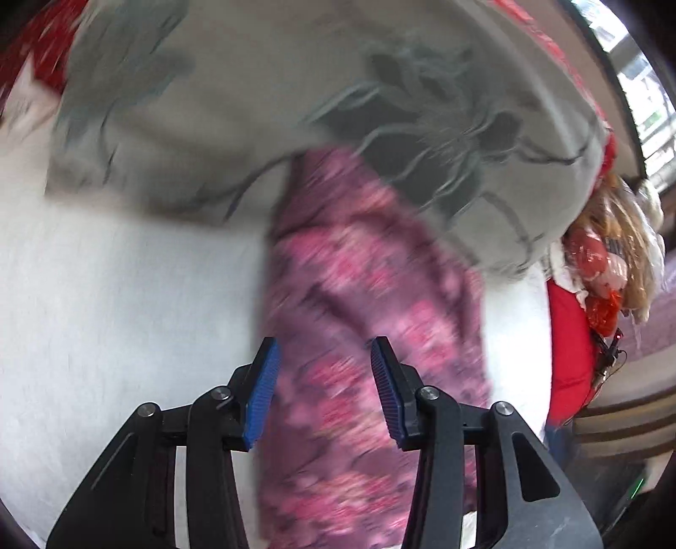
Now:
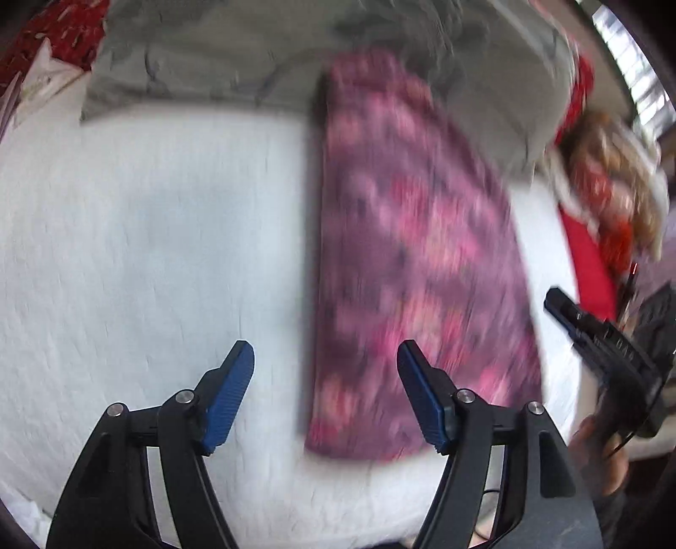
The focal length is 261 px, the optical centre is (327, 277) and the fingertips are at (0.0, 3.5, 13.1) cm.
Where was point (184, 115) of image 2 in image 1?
[145, 223]
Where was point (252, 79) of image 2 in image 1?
[222, 187]
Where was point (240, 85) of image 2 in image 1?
[207, 195]
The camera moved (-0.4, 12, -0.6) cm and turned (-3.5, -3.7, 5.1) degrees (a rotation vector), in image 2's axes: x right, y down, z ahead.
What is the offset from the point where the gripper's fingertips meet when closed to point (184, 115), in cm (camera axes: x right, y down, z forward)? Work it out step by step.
Same point in image 1: (145, 223)
Lens distortion: too large to triangulate
Depth by eye ~ 18.1 cm
Right of the camera ~ -13.2 cm
Down from the camera ~ -15.0 cm
From the fingertips = (right, down, depth) - fingertips = (-13.2, -15.0, 18.1) - (0.0, 3.5, 13.1) = (-13.2, -18.5, 5.0) cm
Between the fingers? no
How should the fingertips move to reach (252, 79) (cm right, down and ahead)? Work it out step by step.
Same point in image 1: (222, 187)
Lens distortion: too large to triangulate
Depth by eye ~ 19.8 cm
Right of the camera ~ -7.5 cm
Down from the camera ~ -19.9 cm
From the fingertips = (right, down, depth) - fingertips = (-7.5, -19.9, 19.8) - (0.0, 3.5, 13.1) = (-7.5, -23.4, 6.7) cm
Between the fingers? no
